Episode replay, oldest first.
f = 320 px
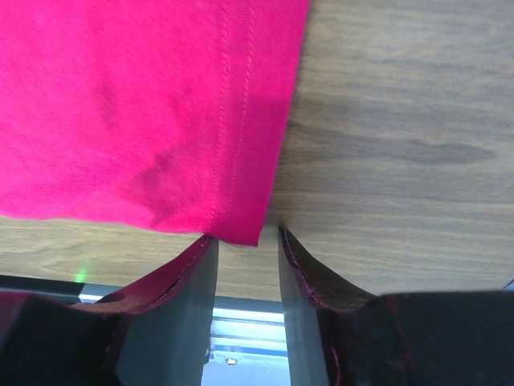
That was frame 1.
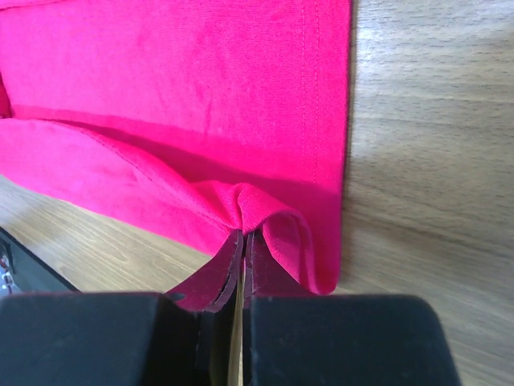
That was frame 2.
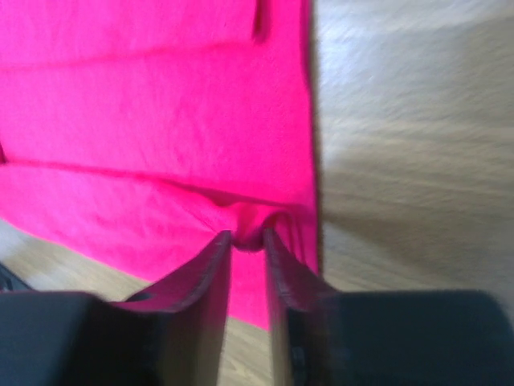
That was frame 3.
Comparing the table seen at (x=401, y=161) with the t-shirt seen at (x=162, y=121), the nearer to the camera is the table.
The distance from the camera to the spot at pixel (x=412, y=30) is 109 millimeters.
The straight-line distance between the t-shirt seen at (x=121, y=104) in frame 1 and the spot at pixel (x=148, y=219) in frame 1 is 55 millimeters.
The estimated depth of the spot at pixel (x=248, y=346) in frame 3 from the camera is 228 millimeters.
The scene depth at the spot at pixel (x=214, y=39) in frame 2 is 170 millimeters.
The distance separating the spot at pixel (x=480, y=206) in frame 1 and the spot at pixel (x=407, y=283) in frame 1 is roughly 64 millimeters.
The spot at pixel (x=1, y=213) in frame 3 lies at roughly 406 millimeters from the camera.
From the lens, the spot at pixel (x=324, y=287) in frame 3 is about 83 millimeters away.
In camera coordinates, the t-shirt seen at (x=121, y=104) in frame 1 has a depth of 106 millimeters.
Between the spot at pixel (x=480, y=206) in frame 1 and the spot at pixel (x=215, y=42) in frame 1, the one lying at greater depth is the spot at pixel (x=480, y=206) in frame 1.
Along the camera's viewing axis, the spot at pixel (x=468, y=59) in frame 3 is 103 millimeters out.
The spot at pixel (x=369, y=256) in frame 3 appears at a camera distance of 148 millimeters.
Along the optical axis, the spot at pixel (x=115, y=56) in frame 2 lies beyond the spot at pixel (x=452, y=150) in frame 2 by 102 millimeters.
